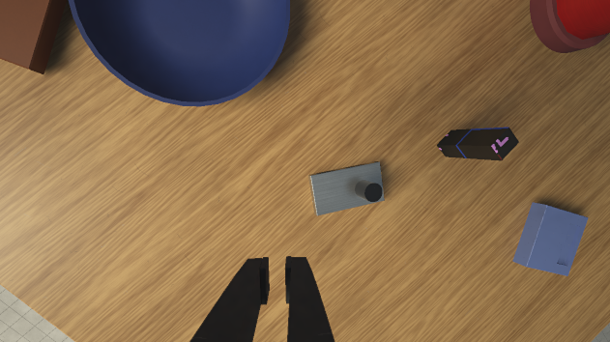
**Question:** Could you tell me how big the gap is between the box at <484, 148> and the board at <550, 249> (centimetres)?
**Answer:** 11.3 centimetres.

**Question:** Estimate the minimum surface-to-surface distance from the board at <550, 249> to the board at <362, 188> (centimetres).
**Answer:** 17.1 centimetres.

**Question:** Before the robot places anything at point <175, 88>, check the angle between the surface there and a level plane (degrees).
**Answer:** 46 degrees.

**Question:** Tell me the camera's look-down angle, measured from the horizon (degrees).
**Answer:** 75 degrees.

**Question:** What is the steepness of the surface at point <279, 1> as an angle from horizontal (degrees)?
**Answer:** 58 degrees.

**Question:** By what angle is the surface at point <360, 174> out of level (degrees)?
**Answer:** 0 degrees.

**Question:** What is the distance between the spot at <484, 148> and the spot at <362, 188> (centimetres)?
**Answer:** 9.9 centimetres.

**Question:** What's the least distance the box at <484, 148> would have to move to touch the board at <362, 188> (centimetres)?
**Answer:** 6.2 centimetres.

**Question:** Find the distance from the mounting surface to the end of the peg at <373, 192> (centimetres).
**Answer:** 2.1 centimetres.

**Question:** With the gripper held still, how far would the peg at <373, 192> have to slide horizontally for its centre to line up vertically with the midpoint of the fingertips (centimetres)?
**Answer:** 9.9 centimetres.

